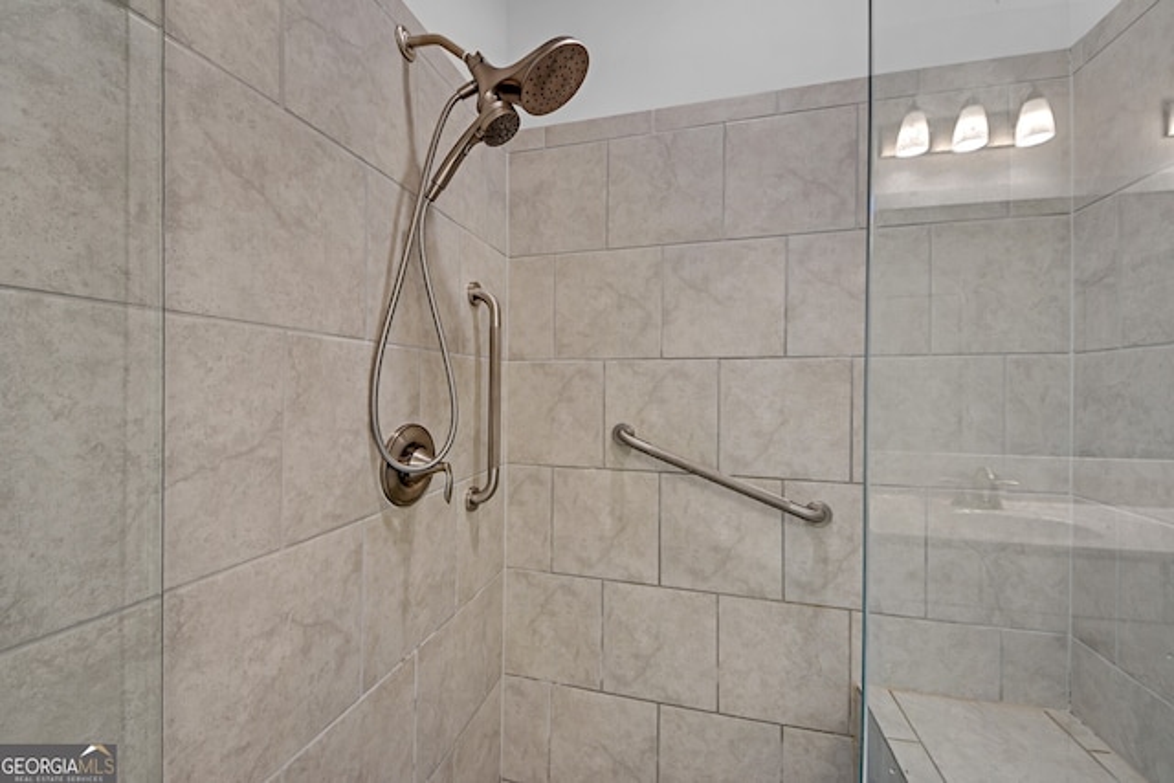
How far into the scene is the beige tile seen at (257, 208), counting from the camera (m)? Roughly is fine. Just the number. 0.89
How far into the scene is the vertical grab bar seen at (494, 398), counting from the camera (m)? Roughly is fine. Just the number. 1.49
How far into the scene is the point at (1118, 230), counting from the camera (m)? Roughly is fine. Just the number. 0.87
How far into the scene is the horizontal grab bar seen at (723, 479), counting from the camera (m)? Roughly is fine. Just the number. 1.52
How far into the scene is the flexible metal hose seen at (393, 303), counting from the camera (m)? Roughly is fine. Just the number. 1.11
